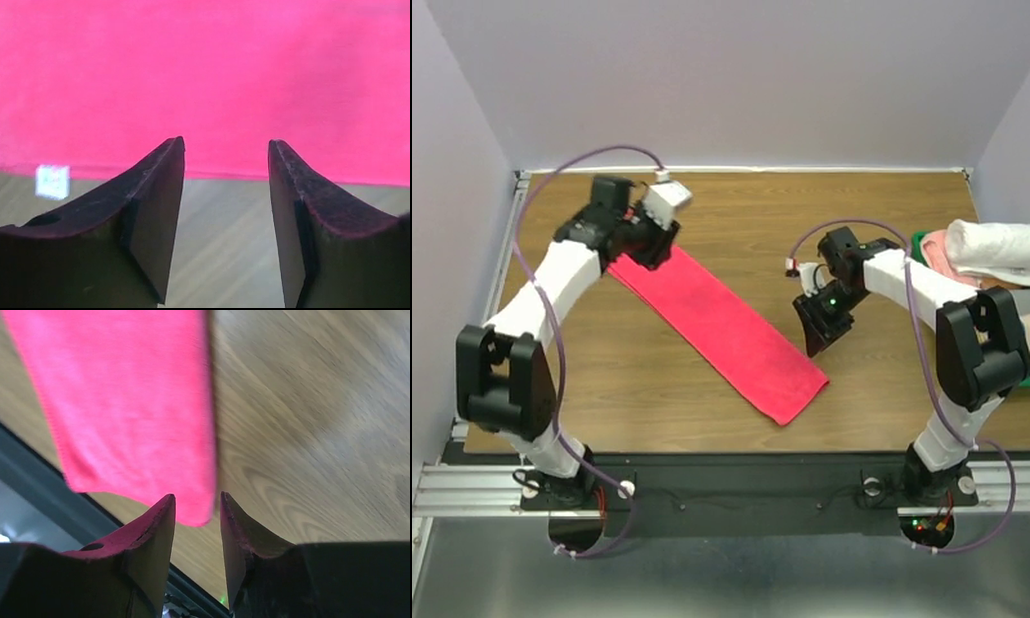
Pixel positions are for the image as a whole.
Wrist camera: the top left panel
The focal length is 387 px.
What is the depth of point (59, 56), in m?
0.31
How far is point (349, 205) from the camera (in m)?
0.08
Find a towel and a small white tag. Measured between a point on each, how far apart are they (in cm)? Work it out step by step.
Towel: pixel (267, 78), depth ≈ 29.7 cm
Small white tag: pixel (52, 181), depth ≈ 31.7 cm
Difference in the image plane ≈ 19.5 cm
Depth difference = 31.7 - 29.7 = 2.0 cm
Straight-line distance = sqrt(difference in the image plane^2 + depth difference^2) = sqrt(19.5^2 + 2.0^2) = 19.6 cm
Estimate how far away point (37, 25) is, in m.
0.31
